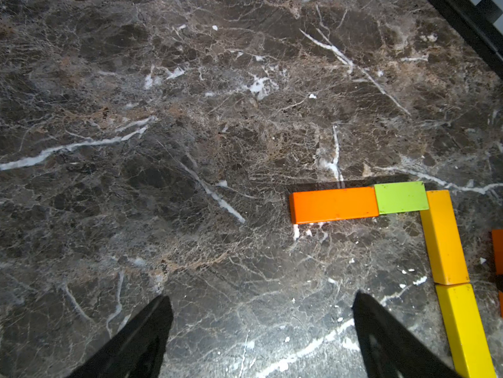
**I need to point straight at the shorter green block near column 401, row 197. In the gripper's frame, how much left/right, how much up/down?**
0.151 m right and 0.025 m down

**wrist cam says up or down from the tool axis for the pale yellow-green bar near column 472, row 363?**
down

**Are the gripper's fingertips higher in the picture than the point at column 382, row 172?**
no

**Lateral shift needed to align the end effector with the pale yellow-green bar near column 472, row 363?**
0.203 m right

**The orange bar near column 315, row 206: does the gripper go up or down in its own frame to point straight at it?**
down

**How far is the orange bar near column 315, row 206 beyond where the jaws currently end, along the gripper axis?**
about 0.113 m

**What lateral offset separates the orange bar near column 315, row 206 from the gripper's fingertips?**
0.056 m right

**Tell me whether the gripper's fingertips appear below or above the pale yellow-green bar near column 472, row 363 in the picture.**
above

